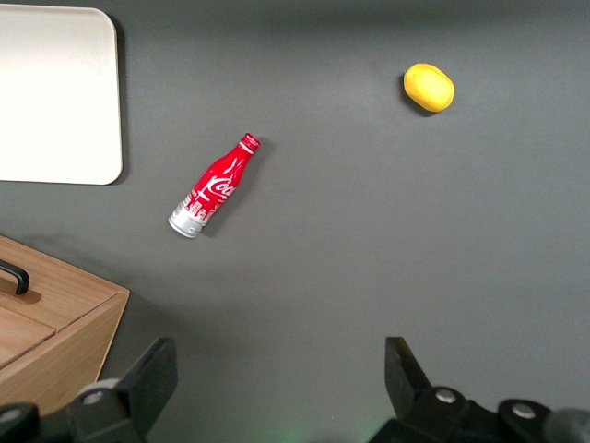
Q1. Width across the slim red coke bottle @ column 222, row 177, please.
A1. Around 4.8 cm.

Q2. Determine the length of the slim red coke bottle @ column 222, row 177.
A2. Around 18.8 cm.

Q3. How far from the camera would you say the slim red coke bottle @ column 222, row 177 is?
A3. Around 53.1 cm.

